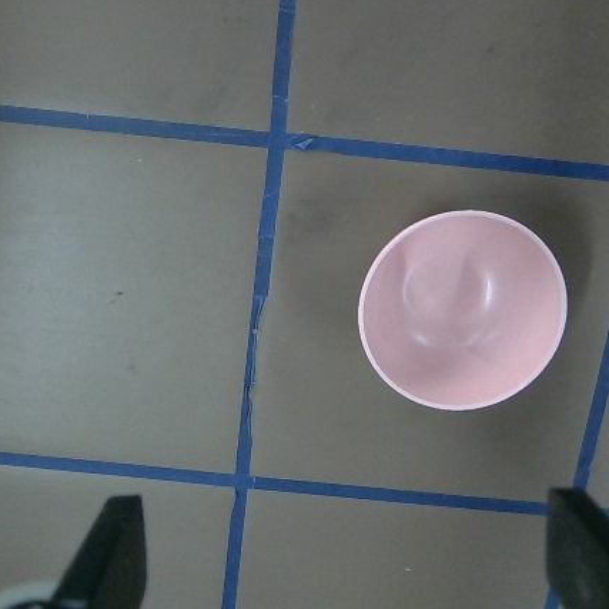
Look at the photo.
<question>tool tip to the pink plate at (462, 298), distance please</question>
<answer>That's about 29.1cm.</answer>
